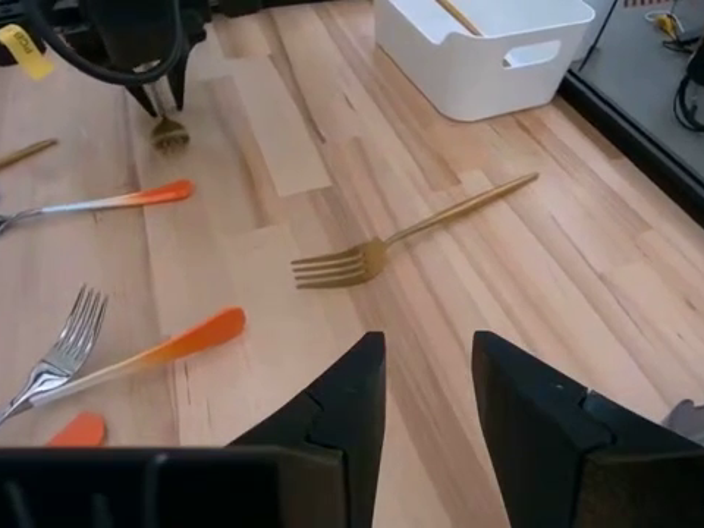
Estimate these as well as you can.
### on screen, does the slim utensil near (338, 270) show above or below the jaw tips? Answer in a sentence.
In the shot, the slim utensil near (338, 270) is above the jaw tips.

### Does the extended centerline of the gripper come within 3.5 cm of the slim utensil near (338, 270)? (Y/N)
N.

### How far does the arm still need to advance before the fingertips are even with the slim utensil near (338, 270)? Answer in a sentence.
Along the gripper's pointing direction, the slim utensil near (338, 270) lies ahead of the fingertips by 188 mm.

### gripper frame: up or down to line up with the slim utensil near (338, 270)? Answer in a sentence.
In the end effector's frame, the vertical direction toward the slim utensil near (338, 270) is down.

